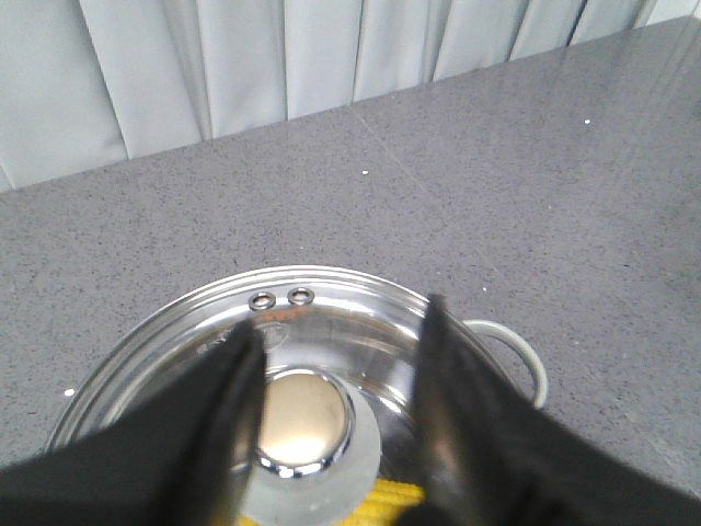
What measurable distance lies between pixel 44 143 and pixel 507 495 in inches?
22.99

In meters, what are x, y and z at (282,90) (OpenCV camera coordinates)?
(-0.083, -0.177, 0.642)

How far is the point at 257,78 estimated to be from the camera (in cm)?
61.4

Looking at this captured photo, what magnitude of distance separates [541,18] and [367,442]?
0.72 m

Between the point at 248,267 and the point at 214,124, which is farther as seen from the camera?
the point at 214,124

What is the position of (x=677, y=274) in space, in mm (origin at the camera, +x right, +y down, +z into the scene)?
(320, 35, 533)

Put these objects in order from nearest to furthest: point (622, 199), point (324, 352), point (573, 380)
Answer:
1. point (324, 352)
2. point (573, 380)
3. point (622, 199)

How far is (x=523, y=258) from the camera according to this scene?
1.763ft

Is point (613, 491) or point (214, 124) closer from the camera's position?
point (613, 491)

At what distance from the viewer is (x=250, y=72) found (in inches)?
23.76

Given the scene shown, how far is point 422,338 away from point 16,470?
0.08 metres

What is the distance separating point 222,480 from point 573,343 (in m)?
0.44

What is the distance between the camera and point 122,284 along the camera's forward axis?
0.49 meters

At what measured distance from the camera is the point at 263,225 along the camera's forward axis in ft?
1.80

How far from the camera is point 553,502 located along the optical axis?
0.06 m

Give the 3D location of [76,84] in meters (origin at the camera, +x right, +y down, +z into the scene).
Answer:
(-0.261, -0.146, 0.513)

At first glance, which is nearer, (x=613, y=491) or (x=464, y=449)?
(x=613, y=491)

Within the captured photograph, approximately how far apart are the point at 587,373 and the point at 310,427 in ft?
1.07

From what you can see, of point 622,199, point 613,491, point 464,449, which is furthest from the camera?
point 622,199

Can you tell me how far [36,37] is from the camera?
46.6cm

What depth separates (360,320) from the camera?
32.8 cm

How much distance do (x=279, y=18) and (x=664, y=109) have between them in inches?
20.93

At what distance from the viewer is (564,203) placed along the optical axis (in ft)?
1.96
